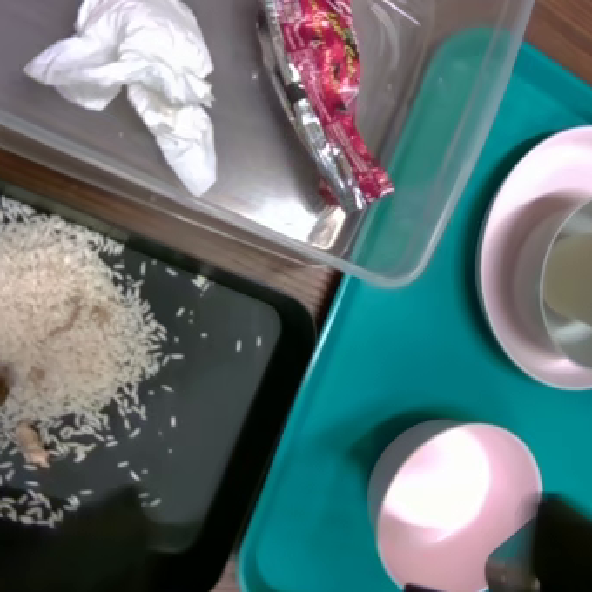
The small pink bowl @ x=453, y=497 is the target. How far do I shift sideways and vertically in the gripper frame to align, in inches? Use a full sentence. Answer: In the tool frame, pointing the fingers straight at the small pink bowl @ x=453, y=497 calls for a shift of 3.2 inches to the right and 8.8 inches down.
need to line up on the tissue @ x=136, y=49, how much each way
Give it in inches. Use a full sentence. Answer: The lateral and vertical move bringing the gripper in line with the tissue @ x=136, y=49 is 3.6 inches to the left and 2.7 inches up.
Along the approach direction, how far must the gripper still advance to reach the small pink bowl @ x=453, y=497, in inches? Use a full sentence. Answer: The forward distance from the fingertips along the gripper's pointing direction to the small pink bowl @ x=453, y=497 is 9.3 inches.
